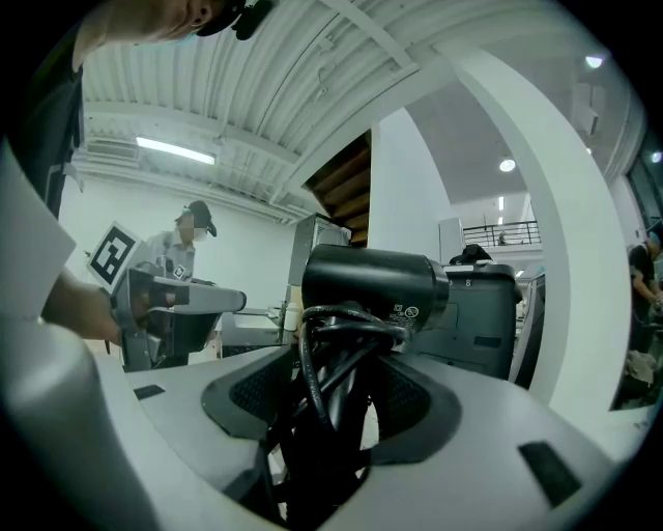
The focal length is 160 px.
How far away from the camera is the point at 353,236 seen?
2.721 meters

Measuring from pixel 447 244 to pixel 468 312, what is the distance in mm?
1490

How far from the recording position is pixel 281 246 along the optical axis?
3.286 metres

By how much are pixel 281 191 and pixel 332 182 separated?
84.0 cm

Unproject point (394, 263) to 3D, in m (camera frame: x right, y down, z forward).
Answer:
(0.049, -0.004, 0.119)

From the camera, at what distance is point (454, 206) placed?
15.564 ft

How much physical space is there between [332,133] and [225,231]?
249.9cm

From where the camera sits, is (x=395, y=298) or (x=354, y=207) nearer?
(x=395, y=298)

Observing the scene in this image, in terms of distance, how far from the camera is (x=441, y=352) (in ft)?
1.877

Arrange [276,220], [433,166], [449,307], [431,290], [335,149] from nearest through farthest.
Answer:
[431,290] → [449,307] → [335,149] → [433,166] → [276,220]

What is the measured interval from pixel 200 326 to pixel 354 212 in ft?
7.727

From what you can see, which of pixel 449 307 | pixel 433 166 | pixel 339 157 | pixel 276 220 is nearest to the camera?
pixel 449 307

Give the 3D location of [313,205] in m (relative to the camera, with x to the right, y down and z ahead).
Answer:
(-0.367, -1.195, 2.818)

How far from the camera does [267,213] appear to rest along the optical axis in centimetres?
285.2

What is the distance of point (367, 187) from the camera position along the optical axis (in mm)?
1908

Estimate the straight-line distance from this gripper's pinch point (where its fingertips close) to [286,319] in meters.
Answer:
0.985

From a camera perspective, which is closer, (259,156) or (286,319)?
(286,319)

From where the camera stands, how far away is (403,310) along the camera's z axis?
0.113 metres

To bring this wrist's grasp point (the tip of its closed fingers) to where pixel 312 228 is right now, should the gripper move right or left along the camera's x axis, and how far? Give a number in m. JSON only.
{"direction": "left", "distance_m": 0.217}

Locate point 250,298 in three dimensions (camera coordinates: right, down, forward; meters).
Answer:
(-1.628, 0.575, 2.843)

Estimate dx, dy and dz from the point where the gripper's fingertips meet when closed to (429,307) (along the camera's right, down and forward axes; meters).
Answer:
(0.084, -0.022, 0.004)

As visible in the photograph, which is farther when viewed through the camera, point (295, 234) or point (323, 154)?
point (295, 234)

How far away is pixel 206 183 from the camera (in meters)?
2.242

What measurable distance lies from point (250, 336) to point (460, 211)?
6.878 meters

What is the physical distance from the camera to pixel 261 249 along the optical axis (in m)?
3.019

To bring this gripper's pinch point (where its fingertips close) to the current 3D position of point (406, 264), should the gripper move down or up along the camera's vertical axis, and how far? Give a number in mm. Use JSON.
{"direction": "up", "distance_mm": 56}

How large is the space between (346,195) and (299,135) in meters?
1.007
